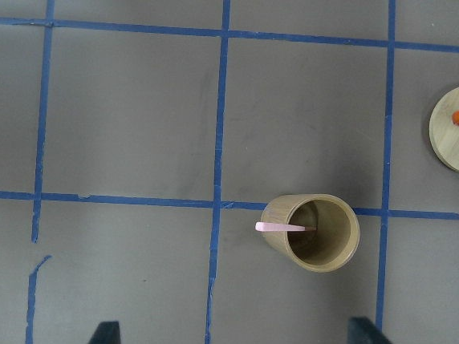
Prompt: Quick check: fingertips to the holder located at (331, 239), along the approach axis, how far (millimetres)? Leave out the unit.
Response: 292

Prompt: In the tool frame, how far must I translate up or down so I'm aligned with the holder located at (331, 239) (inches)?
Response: down by 1.2

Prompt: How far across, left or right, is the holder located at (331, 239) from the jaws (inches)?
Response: right by 5.6

